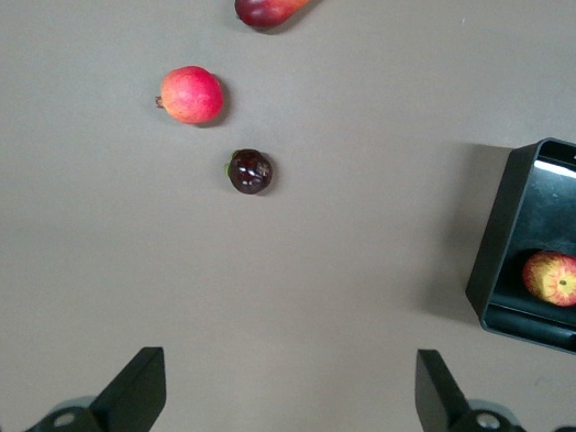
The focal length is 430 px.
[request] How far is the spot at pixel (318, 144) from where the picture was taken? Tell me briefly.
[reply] Approximately 59.9 cm.
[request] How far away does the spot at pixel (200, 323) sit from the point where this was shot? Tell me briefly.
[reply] It's roughly 65.8 cm from the lens.
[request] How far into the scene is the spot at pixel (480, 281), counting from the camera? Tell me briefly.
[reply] About 54.7 cm from the camera.
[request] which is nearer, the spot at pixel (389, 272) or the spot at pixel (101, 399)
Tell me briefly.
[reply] Closer: the spot at pixel (101, 399)
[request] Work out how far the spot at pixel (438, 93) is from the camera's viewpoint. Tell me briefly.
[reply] The camera is 57.0 cm from the spot at pixel (438, 93).
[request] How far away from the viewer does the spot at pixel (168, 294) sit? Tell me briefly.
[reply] 65.7 cm, roughly.
